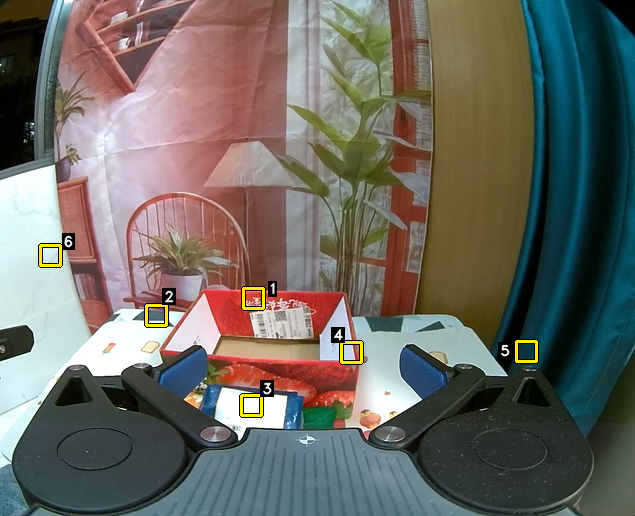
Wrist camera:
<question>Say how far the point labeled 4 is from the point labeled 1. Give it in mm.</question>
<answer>Around 258 mm.</answer>
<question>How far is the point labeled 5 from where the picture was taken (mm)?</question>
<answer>Around 438 mm.</answer>
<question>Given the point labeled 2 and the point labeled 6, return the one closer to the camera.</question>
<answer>The point labeled 2.</answer>
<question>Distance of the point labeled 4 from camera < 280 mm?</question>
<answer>No.</answer>
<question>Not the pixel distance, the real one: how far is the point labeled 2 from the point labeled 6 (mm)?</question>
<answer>Around 683 mm.</answer>
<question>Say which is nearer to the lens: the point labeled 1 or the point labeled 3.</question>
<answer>The point labeled 3.</answer>
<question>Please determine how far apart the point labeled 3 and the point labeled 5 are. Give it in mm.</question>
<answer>Around 507 mm.</answer>
